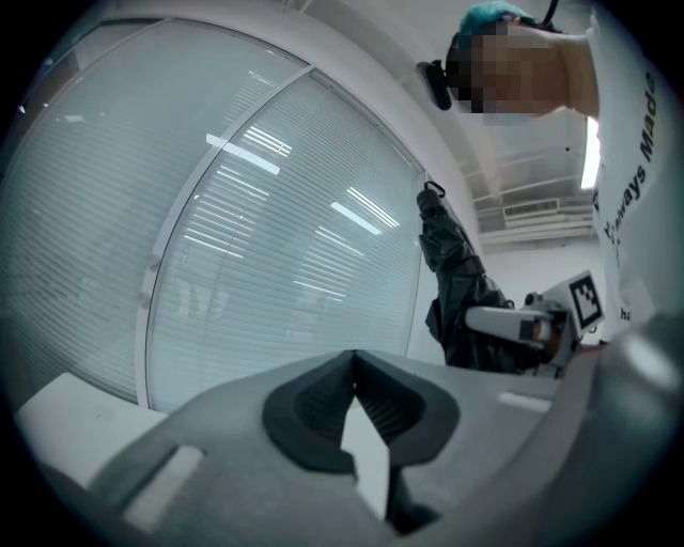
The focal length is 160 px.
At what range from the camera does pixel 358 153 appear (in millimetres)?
952

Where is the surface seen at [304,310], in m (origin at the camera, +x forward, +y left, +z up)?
(0.714, 0.184, -0.172)

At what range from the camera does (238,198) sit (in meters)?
0.55

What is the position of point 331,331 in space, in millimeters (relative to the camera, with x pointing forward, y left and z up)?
(791, 64, -301)

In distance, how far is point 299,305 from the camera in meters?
0.70

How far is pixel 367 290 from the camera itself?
0.94 meters

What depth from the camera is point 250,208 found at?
22.99 inches

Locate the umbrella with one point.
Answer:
(454,283)

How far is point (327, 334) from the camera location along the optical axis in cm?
77.7

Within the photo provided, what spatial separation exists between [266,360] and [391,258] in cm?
94.4

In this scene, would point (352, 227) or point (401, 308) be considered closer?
point (352, 227)

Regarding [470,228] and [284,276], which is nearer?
[284,276]

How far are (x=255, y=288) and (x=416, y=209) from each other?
137.7cm

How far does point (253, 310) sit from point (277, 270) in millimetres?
188

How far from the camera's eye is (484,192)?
274.2 centimetres

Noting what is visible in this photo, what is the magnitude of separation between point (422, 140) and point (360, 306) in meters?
2.13

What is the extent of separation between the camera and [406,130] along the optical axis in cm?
134.2
